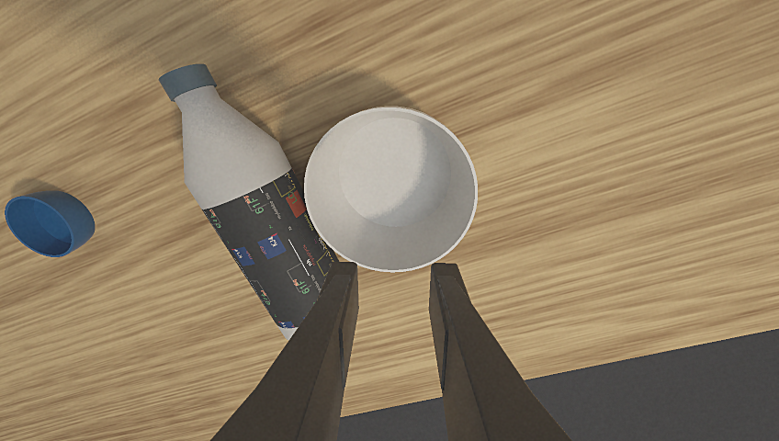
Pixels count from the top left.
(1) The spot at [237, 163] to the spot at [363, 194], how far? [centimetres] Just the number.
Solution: 10
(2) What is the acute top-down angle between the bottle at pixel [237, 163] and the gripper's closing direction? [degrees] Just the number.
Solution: 69
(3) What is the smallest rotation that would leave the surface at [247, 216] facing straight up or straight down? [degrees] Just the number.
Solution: 16
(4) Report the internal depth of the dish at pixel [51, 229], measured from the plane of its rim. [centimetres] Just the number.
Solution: 2
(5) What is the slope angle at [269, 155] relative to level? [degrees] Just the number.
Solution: 73
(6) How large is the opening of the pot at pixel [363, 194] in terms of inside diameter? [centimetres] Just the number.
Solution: 11
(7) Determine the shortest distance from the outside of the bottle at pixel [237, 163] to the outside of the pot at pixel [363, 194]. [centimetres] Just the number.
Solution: 1
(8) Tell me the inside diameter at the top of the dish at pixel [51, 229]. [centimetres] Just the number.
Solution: 5
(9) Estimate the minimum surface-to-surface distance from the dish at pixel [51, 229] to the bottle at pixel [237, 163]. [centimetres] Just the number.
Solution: 14
